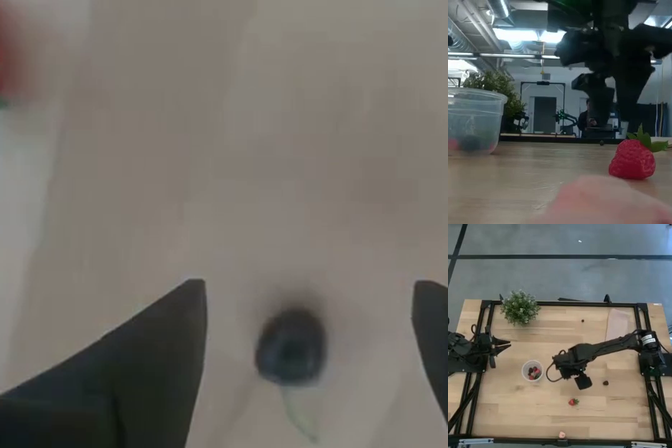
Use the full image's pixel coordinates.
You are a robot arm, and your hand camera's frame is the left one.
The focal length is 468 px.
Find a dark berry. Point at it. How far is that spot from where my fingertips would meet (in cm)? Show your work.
Where the fingertips would meet: at (301, 309), depth ≈ 10.9 cm
Dark berry: at (292, 345), depth ≈ 15.5 cm
Forward = object depth − fingertip depth = 15.5 − 10.9 = 4.6 cm
Right of the fingertips ≈ 0.1 cm
Down from the fingertips ≈ 2.0 cm
Total distance = √(forward² + right² + down²) = √(4.6² + 0.1² + 2.0²) = 5.0 cm
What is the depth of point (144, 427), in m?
0.080
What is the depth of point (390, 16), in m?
0.130
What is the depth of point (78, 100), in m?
0.148
